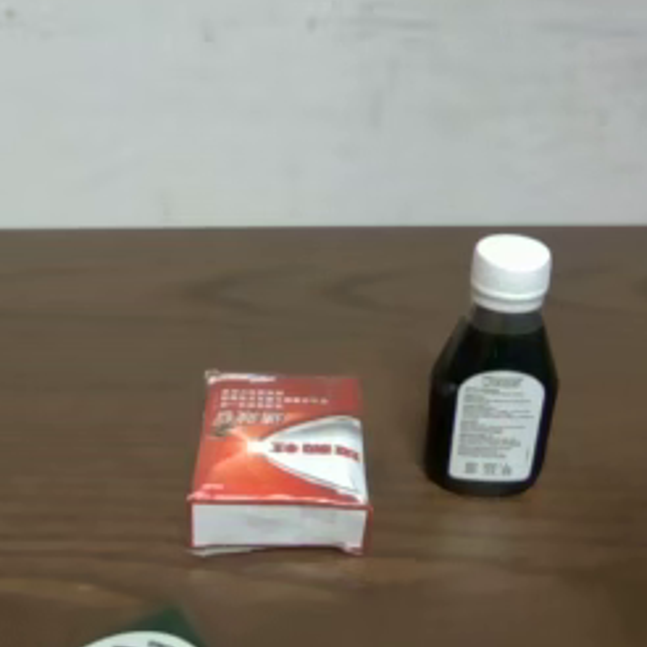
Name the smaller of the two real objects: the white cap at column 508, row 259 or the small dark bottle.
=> the white cap
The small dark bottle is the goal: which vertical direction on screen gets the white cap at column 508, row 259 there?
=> down
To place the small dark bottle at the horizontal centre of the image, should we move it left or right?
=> left
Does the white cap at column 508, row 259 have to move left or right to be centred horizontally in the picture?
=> left
